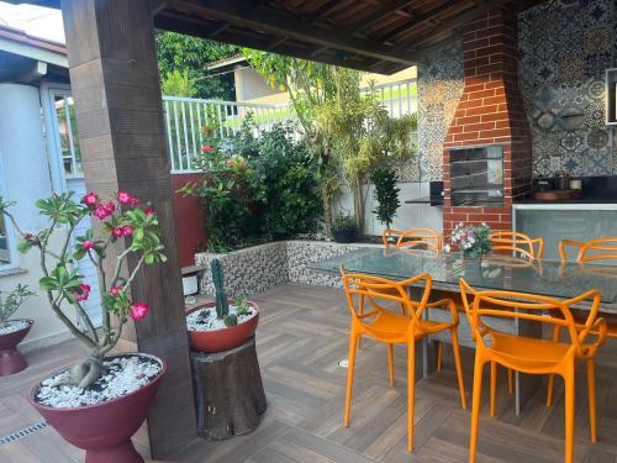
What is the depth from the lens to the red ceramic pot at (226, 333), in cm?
245.7
